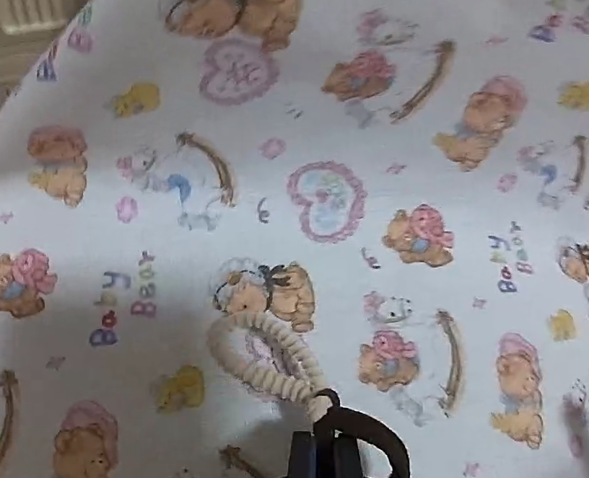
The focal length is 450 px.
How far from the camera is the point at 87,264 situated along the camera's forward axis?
15.9 cm

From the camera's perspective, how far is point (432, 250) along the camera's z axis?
186 millimetres

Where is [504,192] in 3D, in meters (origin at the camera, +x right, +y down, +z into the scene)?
(0.099, -0.026, 0.194)

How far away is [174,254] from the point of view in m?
0.167

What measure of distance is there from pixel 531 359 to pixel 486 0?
0.143 m

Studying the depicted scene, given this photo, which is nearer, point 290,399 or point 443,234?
point 290,399

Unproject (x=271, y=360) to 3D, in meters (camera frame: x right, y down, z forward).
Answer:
(-0.008, 0.042, 0.148)

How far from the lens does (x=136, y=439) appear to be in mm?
126

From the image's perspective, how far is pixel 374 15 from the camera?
12.4 cm

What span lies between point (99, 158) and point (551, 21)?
0.569ft

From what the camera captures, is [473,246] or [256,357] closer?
[256,357]

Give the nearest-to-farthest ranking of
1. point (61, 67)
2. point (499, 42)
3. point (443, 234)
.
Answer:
point (61, 67), point (499, 42), point (443, 234)

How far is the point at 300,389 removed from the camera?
13.9 cm

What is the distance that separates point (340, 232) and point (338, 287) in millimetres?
25

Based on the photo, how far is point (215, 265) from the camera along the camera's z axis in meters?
0.166

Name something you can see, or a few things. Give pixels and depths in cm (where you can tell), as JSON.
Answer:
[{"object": "bear-print cloth", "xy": [393, 138], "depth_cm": 17.3}, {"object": "cream coiled cord", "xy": [259, 358]}]

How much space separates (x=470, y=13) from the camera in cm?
12.6

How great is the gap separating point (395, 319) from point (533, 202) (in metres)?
0.101
